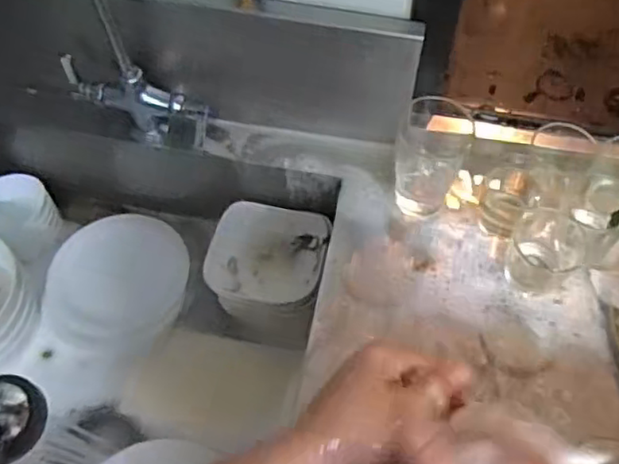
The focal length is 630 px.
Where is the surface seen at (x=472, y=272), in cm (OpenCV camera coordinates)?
(19.3, 4.8, 74.1)

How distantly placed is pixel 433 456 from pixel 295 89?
52.0 centimetres

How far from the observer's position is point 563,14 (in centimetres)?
89.2

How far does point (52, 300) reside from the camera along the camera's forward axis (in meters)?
0.898

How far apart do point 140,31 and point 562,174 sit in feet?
1.819

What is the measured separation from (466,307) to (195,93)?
0.435 meters

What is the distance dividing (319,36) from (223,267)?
1.078ft

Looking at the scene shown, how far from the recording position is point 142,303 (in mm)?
945

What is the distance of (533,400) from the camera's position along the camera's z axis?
66.3cm

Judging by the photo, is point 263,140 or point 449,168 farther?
point 263,140

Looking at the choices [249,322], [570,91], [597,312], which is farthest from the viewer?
[249,322]

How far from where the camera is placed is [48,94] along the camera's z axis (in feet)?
3.201

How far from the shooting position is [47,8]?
0.897m

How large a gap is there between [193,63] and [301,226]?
26.4 centimetres

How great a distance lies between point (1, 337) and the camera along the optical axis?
811mm

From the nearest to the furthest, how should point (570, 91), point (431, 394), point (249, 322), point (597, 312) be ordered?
1. point (431, 394)
2. point (597, 312)
3. point (570, 91)
4. point (249, 322)

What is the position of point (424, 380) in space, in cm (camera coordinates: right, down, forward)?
(8.3, 10.7, 45.6)

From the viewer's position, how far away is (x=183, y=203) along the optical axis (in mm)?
1084

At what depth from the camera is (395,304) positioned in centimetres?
72.0

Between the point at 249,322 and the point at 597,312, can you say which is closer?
the point at 597,312

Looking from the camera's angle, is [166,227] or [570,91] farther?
[166,227]

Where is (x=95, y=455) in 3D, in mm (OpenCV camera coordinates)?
(-265, 277, 820)

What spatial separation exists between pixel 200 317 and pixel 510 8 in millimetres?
638
